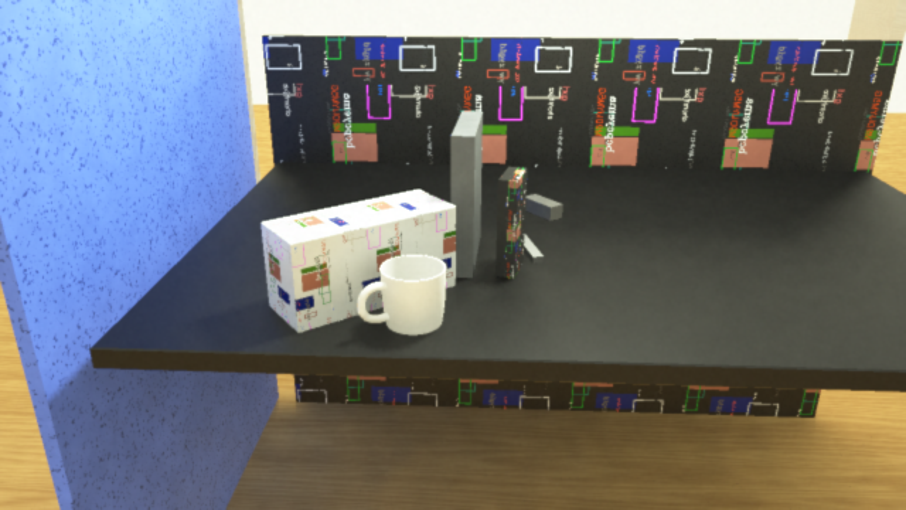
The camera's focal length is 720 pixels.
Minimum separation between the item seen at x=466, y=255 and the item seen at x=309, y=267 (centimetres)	1
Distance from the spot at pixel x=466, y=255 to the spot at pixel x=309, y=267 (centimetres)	26
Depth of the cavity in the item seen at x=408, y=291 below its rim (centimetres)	7
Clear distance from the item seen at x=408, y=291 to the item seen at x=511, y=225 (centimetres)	14
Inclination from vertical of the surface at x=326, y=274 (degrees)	0
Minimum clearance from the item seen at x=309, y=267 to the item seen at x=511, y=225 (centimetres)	7
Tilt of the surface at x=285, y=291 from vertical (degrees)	0
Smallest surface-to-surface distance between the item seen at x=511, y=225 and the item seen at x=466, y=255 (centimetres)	3
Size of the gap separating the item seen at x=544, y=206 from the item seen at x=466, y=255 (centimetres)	15
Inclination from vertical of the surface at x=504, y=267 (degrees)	0
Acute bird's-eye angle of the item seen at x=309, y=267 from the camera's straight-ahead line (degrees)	54
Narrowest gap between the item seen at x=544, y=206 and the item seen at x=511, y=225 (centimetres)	19
